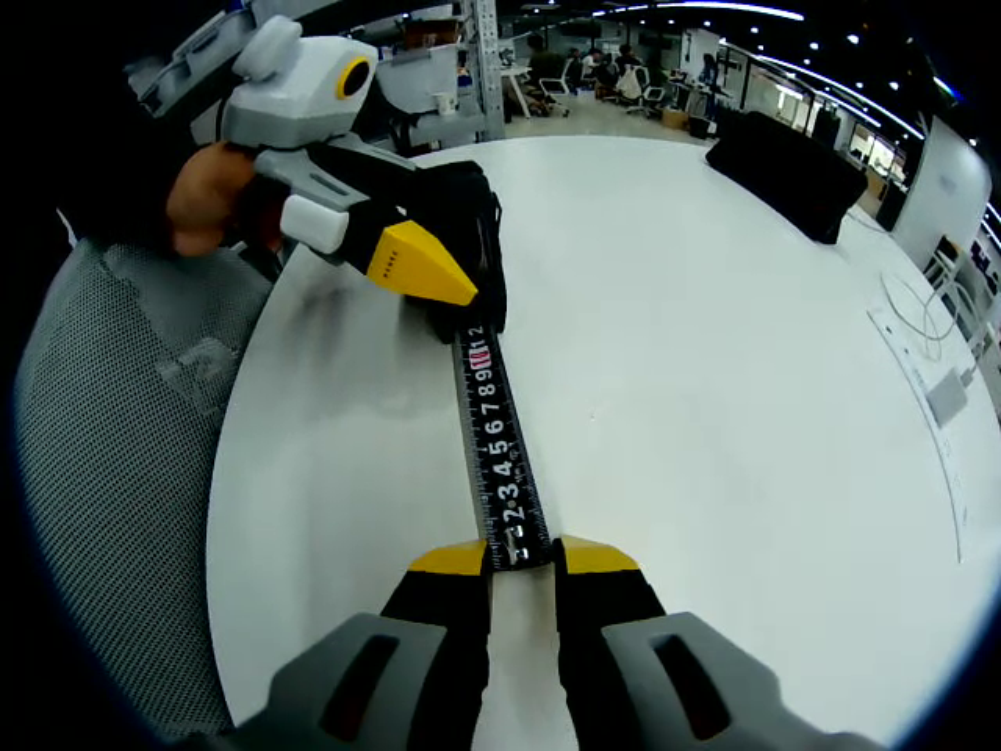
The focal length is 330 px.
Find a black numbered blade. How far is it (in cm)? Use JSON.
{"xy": [512, 523], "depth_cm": 11.6}
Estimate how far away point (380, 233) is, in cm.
12.6
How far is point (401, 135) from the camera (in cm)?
72.4
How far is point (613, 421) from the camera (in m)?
0.151
